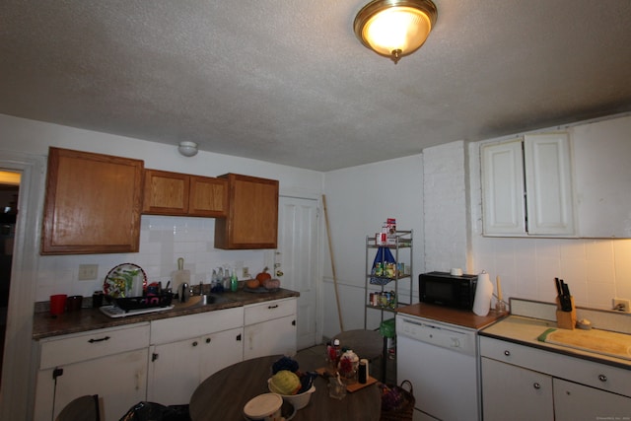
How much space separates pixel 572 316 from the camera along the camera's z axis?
6.86 feet

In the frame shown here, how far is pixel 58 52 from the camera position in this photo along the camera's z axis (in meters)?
1.48

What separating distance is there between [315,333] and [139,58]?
144 inches

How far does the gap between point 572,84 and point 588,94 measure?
24cm

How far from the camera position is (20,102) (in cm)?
205

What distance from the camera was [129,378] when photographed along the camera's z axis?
7.02 feet

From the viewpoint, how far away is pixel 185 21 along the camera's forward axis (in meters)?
1.25

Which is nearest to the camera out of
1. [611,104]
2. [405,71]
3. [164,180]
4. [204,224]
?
[405,71]

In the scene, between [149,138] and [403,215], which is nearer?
[149,138]

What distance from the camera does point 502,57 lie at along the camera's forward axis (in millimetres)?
1481

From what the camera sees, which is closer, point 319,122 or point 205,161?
point 319,122

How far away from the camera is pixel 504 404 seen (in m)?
1.88

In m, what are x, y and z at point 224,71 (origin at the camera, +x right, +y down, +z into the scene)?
(-0.50, -0.76, 1.64)

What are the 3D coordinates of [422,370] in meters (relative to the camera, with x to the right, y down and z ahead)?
(0.81, 1.21, 2.27)

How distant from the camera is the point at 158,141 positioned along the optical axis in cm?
291

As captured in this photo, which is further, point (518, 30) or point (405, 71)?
point (405, 71)

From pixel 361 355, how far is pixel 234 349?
1115 mm

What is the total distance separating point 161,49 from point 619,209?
2775 millimetres

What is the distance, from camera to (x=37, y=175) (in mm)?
2391

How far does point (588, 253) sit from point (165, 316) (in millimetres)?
3235

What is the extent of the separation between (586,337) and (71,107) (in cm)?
380

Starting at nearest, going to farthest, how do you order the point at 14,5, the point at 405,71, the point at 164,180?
1. the point at 14,5
2. the point at 405,71
3. the point at 164,180

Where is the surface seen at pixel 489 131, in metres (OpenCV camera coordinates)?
(1.48, -0.67, 2.54)
